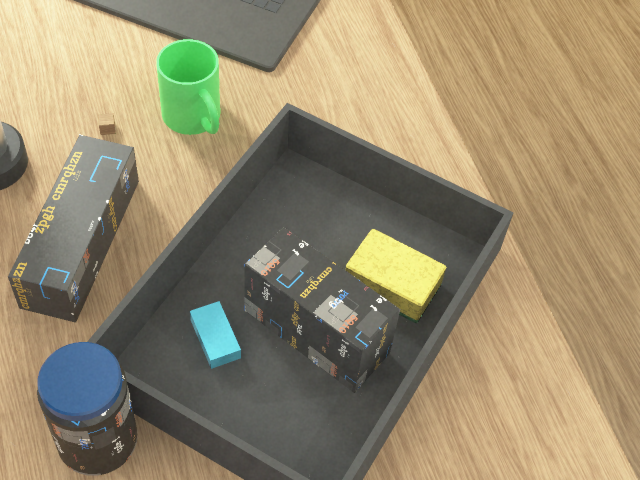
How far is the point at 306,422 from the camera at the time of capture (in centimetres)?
108.2

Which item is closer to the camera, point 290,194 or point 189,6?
point 290,194

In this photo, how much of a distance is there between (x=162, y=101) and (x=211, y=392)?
0.385 meters

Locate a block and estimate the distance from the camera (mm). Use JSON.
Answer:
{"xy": [215, 334], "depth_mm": 1113}

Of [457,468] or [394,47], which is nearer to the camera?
[457,468]

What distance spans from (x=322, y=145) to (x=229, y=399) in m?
0.338

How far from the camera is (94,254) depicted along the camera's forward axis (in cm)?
114.4

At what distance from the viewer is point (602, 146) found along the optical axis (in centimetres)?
248.5

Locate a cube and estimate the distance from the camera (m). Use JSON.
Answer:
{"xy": [106, 124], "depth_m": 1.275}

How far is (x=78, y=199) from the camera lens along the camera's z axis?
45.23 inches

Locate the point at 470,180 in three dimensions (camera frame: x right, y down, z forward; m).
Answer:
(0.187, -0.074, 1.282)

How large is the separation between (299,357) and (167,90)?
0.367m

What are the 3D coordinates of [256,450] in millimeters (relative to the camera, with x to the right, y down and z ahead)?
(-61, 201, 985)

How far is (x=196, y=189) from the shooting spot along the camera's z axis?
1.250m

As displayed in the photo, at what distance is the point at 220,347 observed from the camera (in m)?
1.105

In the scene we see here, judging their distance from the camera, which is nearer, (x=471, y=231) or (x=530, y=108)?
(x=471, y=231)

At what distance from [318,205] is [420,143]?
0.549 feet

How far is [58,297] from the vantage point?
1098 mm

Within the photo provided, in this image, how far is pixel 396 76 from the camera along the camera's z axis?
1375 millimetres
